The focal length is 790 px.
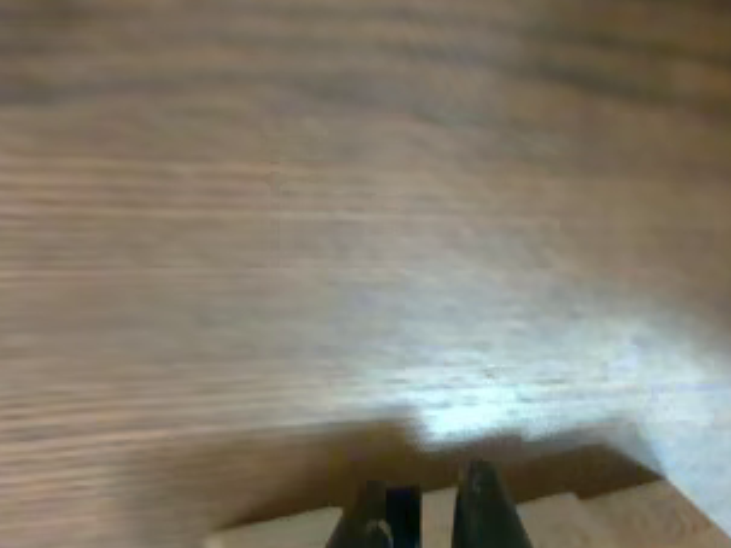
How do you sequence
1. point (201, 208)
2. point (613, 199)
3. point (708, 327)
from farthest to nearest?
point (708, 327) → point (613, 199) → point (201, 208)

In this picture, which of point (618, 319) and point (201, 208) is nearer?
point (201, 208)

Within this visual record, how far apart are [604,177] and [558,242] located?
1.7 centimetres

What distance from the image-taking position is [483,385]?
17.6cm

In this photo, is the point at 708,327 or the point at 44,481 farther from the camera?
the point at 708,327

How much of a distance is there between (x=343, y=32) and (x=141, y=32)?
1.35 inches

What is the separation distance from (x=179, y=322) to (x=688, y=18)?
11.9 centimetres

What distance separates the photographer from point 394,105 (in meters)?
0.145

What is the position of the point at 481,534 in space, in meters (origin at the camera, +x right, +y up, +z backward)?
(0.012, -0.026, -0.078)

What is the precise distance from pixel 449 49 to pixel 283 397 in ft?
0.250

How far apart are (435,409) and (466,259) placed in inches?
1.40

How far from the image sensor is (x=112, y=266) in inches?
5.56

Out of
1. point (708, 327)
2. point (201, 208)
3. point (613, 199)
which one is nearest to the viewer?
point (201, 208)

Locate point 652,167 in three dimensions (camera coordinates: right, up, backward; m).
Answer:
(0.063, 0.023, -0.168)

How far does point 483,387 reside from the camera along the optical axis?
0.579 ft

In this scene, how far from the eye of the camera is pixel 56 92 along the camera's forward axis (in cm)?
12.8

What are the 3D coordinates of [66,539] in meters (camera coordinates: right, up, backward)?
(-0.059, -0.052, -0.159)

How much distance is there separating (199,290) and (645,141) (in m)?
0.098

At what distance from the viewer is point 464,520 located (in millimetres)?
82

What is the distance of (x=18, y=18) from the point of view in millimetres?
122

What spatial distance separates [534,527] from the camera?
0.608 ft

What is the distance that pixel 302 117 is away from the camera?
14.1 cm

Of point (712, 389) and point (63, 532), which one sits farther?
point (712, 389)
